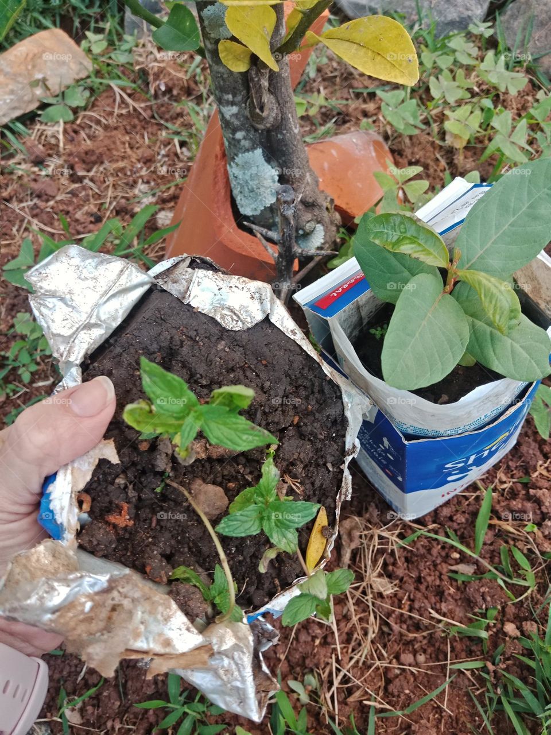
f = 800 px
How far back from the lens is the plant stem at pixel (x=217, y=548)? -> 15.5 in.
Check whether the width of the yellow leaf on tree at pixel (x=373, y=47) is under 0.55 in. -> No.
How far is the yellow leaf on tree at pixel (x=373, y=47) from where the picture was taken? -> 15.4 in.
